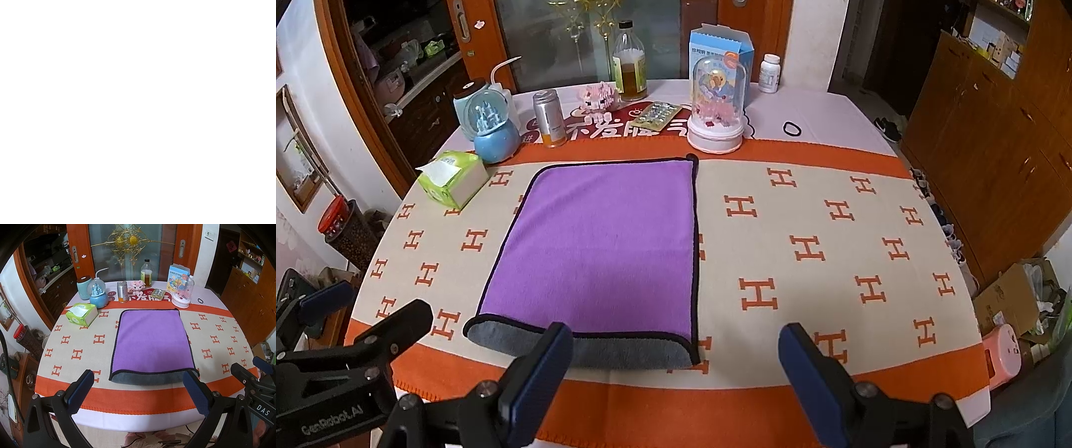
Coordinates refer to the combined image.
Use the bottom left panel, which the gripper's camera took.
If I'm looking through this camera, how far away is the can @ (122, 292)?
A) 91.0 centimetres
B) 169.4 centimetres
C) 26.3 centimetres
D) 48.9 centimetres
D
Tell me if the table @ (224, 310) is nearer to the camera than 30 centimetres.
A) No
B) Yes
A
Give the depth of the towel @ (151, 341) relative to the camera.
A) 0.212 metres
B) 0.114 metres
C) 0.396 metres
C
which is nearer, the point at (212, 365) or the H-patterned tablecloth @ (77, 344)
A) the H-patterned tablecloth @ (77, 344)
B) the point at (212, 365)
B
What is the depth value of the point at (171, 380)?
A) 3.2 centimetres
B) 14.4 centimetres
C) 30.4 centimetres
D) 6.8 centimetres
C
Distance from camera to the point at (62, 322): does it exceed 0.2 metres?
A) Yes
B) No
A
